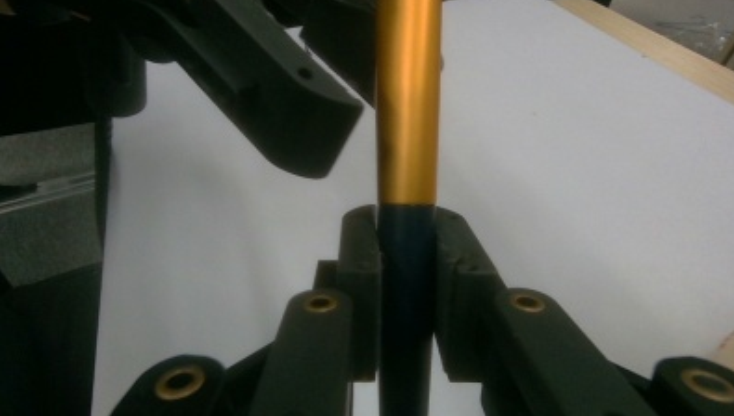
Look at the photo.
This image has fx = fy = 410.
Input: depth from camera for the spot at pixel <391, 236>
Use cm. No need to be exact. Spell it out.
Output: Eight centimetres.
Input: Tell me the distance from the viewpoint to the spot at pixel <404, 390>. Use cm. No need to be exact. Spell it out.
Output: Nine centimetres.
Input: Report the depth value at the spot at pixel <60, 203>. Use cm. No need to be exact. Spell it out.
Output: One hundred eighteen centimetres.
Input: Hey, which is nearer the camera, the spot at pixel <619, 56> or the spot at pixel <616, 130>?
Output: The spot at pixel <616, 130>.
